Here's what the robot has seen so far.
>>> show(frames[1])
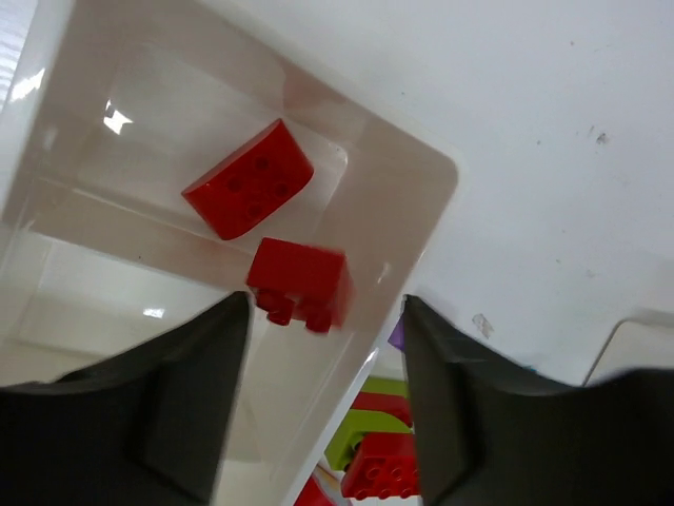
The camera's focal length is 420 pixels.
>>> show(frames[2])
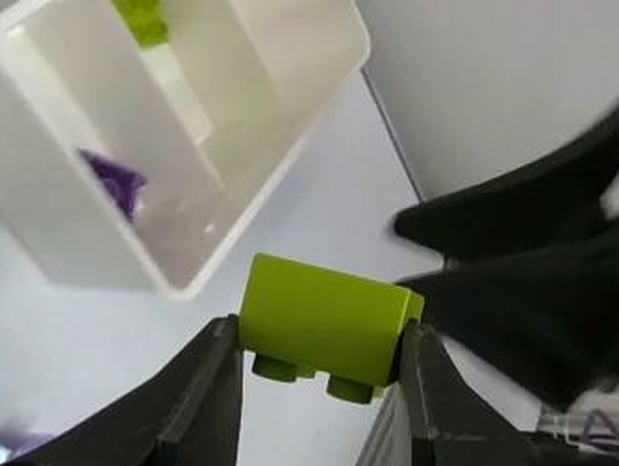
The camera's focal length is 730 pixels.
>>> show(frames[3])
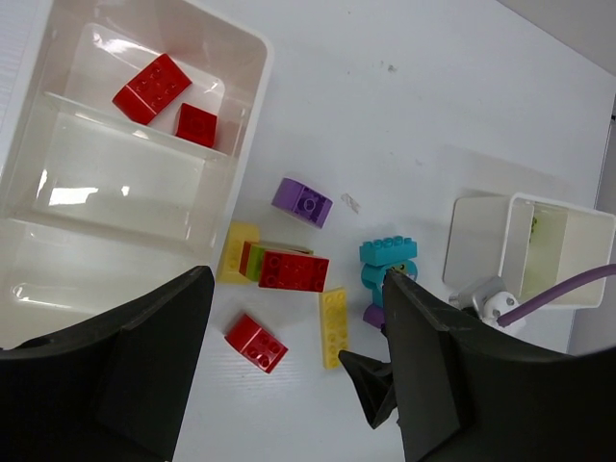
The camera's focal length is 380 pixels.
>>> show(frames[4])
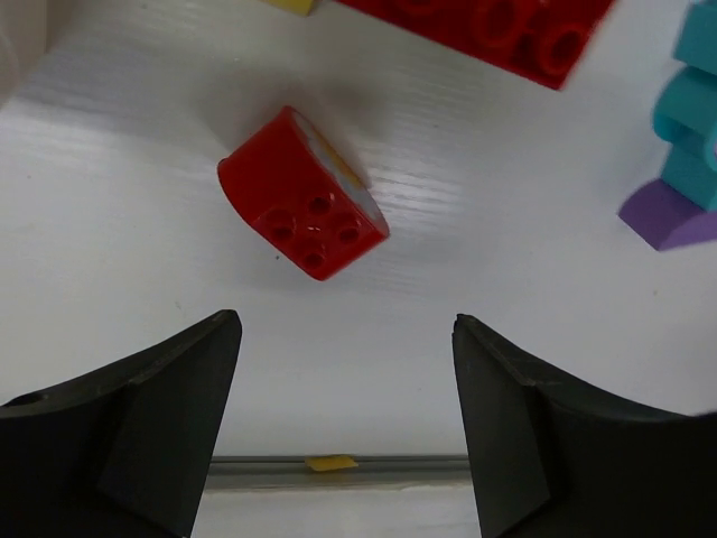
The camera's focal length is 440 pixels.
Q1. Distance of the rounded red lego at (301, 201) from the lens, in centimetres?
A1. About 14.5cm.

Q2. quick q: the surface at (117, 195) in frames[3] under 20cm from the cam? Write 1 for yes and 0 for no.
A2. 0

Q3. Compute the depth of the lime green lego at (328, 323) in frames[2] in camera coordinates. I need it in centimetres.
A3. About 13.8cm.

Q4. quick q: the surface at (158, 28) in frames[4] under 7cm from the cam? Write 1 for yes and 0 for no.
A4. 0

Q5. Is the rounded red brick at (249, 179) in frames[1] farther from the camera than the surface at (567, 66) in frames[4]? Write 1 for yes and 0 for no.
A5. 1

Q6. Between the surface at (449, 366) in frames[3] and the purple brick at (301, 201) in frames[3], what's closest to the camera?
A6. The surface at (449, 366) in frames[3].

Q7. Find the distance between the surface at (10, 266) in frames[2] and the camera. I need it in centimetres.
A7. About 36.8cm.

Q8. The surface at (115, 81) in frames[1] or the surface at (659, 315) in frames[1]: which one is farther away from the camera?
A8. The surface at (659, 315) in frames[1].

